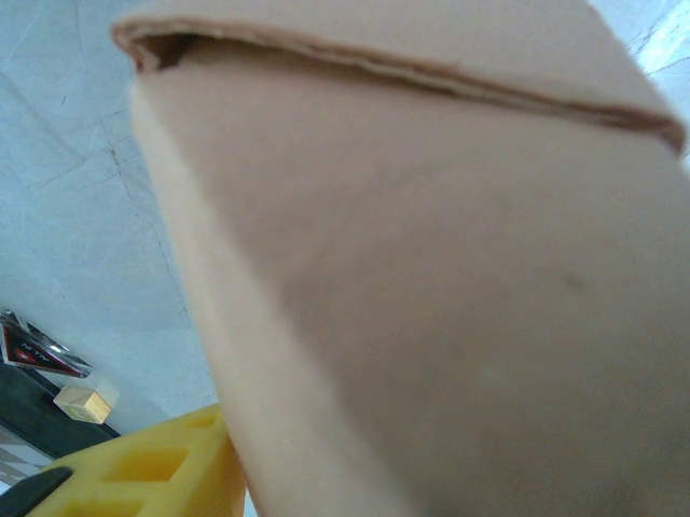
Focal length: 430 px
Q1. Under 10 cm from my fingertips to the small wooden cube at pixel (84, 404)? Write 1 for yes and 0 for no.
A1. 0

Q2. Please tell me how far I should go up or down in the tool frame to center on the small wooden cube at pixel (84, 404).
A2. down by 17.5 cm

